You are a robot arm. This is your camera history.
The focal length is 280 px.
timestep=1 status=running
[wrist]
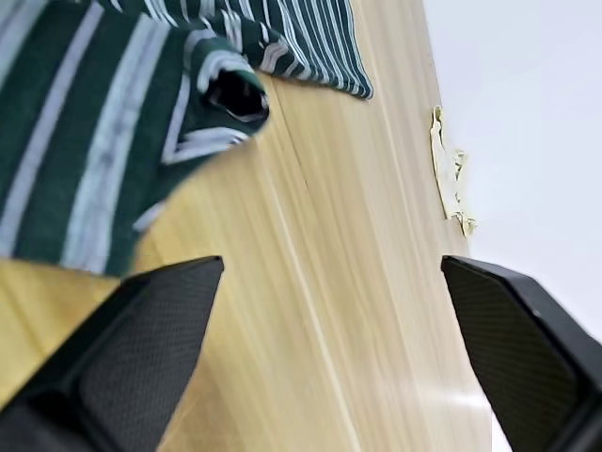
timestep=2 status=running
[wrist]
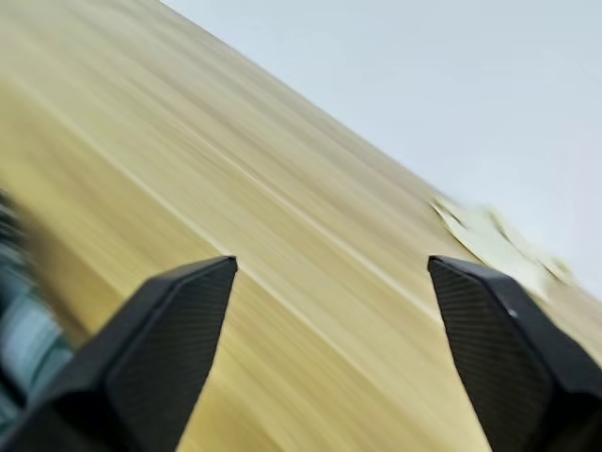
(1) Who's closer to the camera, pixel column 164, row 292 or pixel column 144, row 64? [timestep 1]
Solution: pixel column 164, row 292
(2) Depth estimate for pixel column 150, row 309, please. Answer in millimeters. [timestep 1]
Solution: about 62 millimeters
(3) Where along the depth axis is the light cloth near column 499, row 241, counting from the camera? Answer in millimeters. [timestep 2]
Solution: about 518 millimeters
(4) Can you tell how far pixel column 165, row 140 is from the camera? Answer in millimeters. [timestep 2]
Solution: about 312 millimeters
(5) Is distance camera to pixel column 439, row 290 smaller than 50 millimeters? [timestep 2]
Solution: nope
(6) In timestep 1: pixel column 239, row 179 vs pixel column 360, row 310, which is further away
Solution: pixel column 360, row 310
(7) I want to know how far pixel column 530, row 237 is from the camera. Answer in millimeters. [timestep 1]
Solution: about 602 millimeters
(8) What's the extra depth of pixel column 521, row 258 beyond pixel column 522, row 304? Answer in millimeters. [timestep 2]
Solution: about 455 millimeters
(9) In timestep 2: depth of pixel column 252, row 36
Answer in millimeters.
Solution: about 608 millimeters
